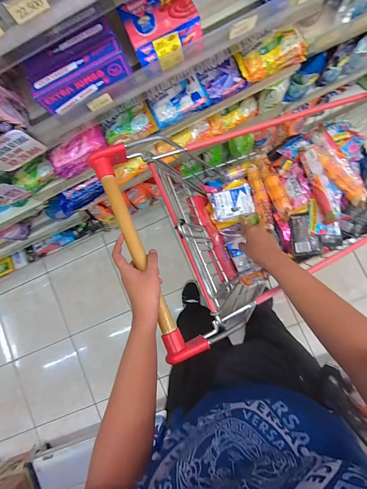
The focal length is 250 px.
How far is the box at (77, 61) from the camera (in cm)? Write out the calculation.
Edges: (31, 93), (120, 44)
Actual span ≈ 20.4 cm
Apparent span = √((120 - 31)² + (93 - 44)²) = 102 px
Distance from the camera = focal length · actual span / apparent span = 250 · 20.4 / 102 = 50.0 cm
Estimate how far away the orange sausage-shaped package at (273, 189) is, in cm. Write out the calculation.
Edges: (261, 158), (288, 219)
Actual span ≈ 18.5 cm
Apparent span = √((288 - 261)² + (219 - 158)²) = 67 px
Distance from the camera = focal length · actual span / apparent span = 250 · 18.5 / 67 = 69.0 cm
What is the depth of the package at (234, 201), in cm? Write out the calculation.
Edges: (212, 209), (252, 199)
Actual span ≈ 12.0 cm
Apparent span = √((252 - 212)² + (209 - 199)²) = 41 px
Distance from the camera = focal length · actual span / apparent span = 250 · 12.0 / 41 = 73.2 cm
